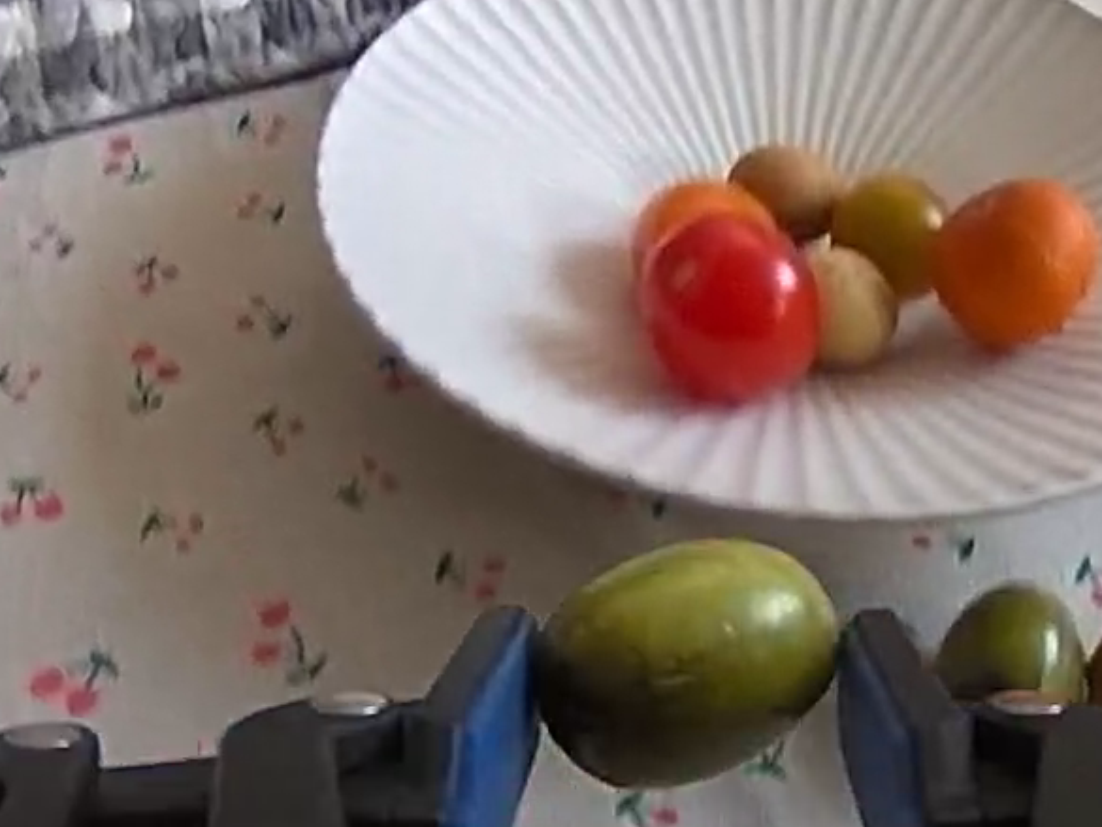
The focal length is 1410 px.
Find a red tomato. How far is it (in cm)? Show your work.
Location: (726, 298)
Opposite edges: (697, 221), (762, 392)
Size in the image = √((762 − 697)² + (392 − 221)²) = 183 px
Real size ≈ 3.5 cm
Distance from the camera = focal length × real size / size in the image = 1410 × 3.5 / 183 = 27.0 cm
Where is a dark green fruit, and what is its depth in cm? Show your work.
Location: (673, 664)
Opposite edges: (635, 558), (738, 764)
Size in the image = √((738 − 635)² + (764 − 558)²) = 230 px
Real size ≈ 2.4 cm
Distance from the camera = focal length × real size / size in the image = 1410 × 2.4 / 230 = 14.7 cm
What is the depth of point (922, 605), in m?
0.269
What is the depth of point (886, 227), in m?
0.314
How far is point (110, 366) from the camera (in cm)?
29.9
